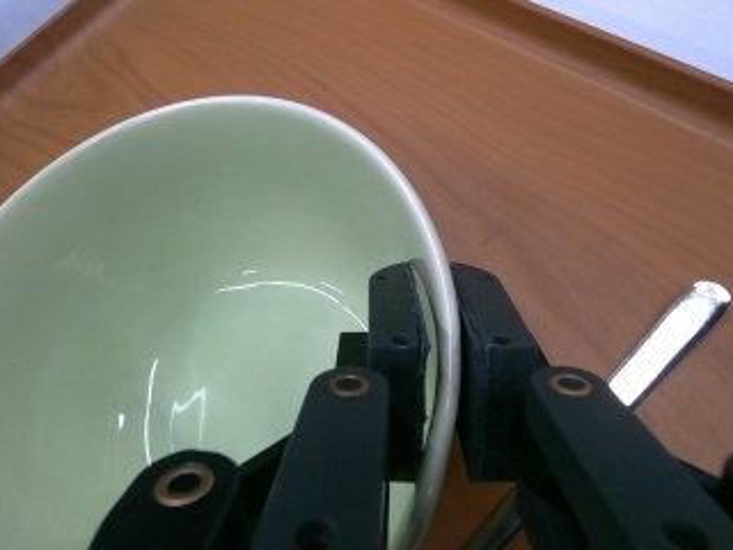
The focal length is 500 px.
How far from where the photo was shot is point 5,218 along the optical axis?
0.131 metres

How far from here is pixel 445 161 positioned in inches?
6.62

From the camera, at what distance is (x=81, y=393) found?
0.154m

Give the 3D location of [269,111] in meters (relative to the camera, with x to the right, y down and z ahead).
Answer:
(-0.024, -0.041, 0.124)

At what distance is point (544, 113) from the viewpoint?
16.5 centimetres

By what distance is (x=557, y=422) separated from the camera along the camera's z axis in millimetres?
60

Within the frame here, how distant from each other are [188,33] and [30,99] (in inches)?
3.44

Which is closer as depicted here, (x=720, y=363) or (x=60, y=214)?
(x=720, y=363)

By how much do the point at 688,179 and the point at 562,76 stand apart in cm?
5.6

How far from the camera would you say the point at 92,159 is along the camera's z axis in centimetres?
13.8

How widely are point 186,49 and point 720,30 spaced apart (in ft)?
0.711

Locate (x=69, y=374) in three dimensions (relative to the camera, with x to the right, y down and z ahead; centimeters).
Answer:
(-8.9, 3.0, 15.3)

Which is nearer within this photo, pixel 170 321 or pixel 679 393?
pixel 679 393

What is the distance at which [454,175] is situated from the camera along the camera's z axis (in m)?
0.165

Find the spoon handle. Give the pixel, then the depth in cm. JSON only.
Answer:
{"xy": [670, 333], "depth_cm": 12.7}

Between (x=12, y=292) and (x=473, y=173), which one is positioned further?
(x=473, y=173)

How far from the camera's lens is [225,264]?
0.568ft

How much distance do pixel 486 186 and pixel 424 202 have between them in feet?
0.068
